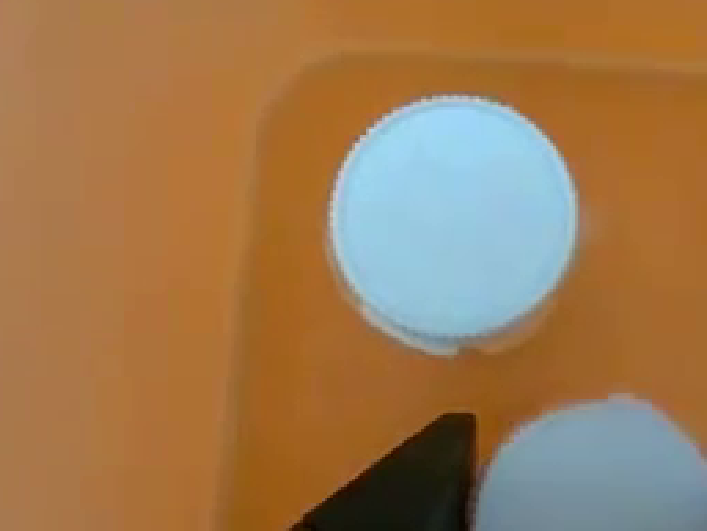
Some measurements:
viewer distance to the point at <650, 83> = 15.6 cm
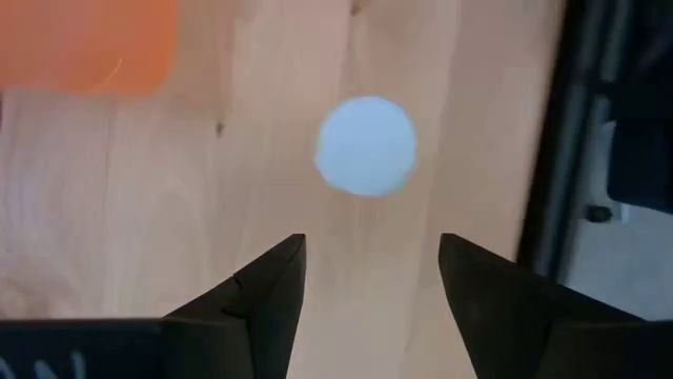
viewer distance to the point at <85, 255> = 15.0 cm
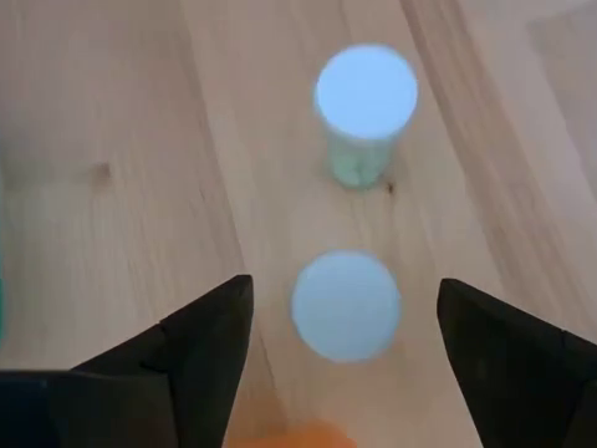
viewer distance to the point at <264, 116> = 17.4 cm
